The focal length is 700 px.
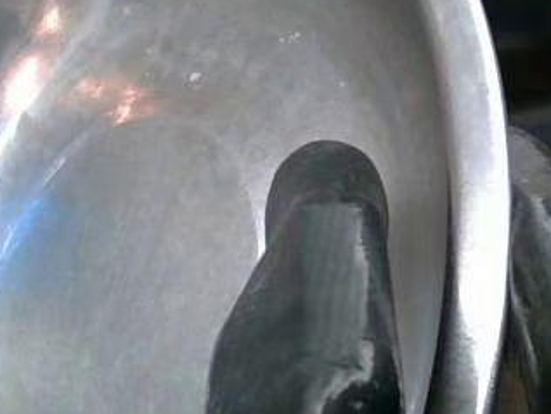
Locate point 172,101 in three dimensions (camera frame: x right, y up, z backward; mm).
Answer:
(-23, 24, -159)

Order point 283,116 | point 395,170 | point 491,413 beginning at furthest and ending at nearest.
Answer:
point 283,116
point 395,170
point 491,413

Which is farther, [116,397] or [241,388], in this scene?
[116,397]

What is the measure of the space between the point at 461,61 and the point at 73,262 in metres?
0.117

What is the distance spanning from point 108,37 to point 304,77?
6.7 cm

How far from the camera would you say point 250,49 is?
143mm

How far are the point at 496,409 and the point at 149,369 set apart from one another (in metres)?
0.085

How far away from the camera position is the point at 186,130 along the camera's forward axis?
153 mm

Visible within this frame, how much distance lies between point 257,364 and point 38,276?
124 mm

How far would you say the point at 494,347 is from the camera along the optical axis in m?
0.062

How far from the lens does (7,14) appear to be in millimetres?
183

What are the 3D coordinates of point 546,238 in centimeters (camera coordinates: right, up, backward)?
(2.6, -0.3, -6.4)

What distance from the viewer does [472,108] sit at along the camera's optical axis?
0.070 metres

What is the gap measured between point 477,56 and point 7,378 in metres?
0.137

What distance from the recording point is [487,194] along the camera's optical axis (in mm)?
65

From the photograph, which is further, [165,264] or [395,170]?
[165,264]

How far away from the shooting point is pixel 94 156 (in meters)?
0.174

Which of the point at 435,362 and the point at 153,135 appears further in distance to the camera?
the point at 153,135

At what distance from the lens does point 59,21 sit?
181mm

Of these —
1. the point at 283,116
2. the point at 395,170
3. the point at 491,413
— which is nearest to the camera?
the point at 491,413

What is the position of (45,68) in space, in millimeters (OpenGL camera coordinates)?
(-59, 36, -185)

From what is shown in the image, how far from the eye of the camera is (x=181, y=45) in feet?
0.522
